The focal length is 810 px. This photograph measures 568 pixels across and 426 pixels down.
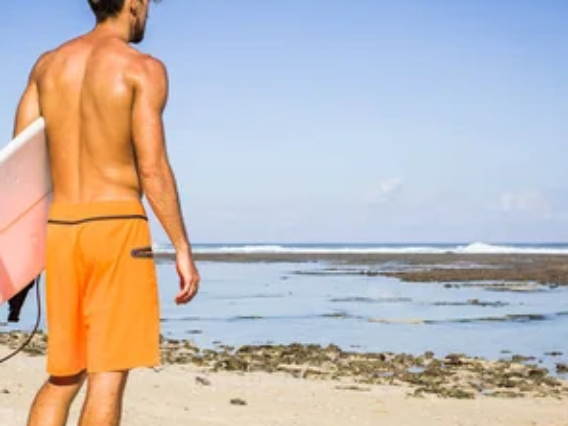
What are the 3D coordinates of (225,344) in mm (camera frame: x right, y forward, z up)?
(-977, 13359, -2189)

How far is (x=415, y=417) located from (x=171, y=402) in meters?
2.34

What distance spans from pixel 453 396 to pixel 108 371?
6572 millimetres

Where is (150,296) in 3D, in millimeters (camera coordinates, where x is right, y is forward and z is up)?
(-550, 3304, -345)

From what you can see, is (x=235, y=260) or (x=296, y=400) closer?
(x=296, y=400)

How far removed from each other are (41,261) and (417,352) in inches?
369

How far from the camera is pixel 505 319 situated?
58.2 ft

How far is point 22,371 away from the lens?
364 inches

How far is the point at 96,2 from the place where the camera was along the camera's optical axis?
11.7 ft

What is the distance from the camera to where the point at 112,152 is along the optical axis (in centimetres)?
340

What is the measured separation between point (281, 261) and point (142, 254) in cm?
5310

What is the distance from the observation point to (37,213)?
4038 mm

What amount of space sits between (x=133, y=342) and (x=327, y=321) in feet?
47.2

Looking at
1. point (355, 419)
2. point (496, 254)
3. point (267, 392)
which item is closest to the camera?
point (355, 419)

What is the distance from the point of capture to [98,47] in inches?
137

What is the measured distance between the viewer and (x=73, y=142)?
137 inches

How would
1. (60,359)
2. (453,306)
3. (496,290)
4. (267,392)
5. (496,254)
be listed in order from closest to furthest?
(60,359)
(267,392)
(453,306)
(496,290)
(496,254)

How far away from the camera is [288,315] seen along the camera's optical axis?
18493 millimetres

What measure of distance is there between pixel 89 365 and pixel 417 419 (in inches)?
196

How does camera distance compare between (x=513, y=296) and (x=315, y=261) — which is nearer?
(x=513, y=296)

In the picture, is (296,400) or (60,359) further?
(296,400)

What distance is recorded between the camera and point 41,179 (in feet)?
12.7

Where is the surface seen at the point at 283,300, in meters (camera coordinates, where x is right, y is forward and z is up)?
(-0.04, 22.91, -2.48)
